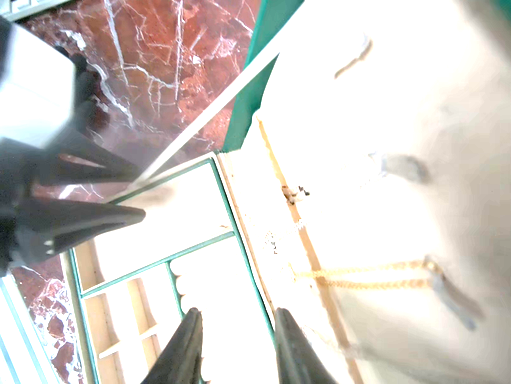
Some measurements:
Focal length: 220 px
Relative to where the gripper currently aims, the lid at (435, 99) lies 56 mm to the right and 83 mm up.
